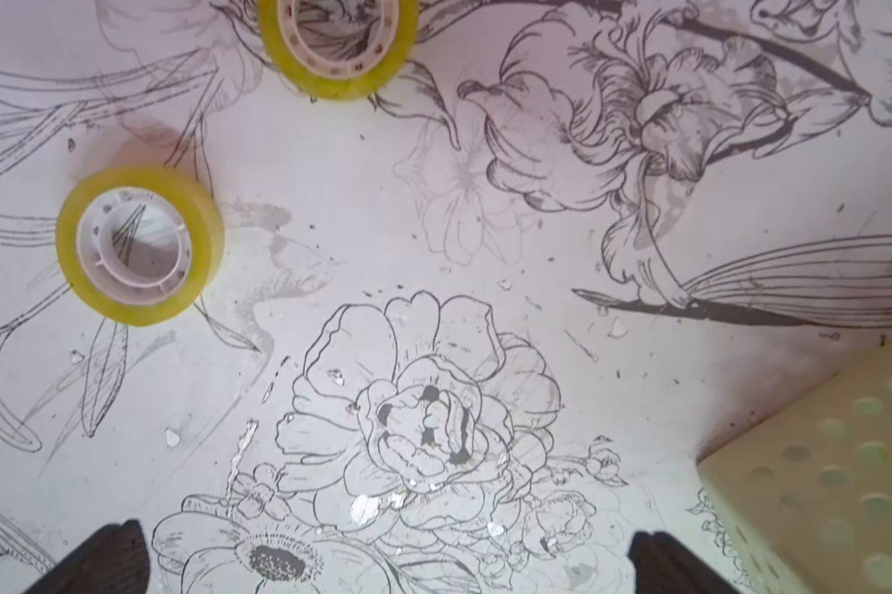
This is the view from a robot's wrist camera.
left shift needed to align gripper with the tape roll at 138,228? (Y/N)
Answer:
Y
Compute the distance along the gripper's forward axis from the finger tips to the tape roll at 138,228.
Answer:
Around 10.3 centimetres to go.
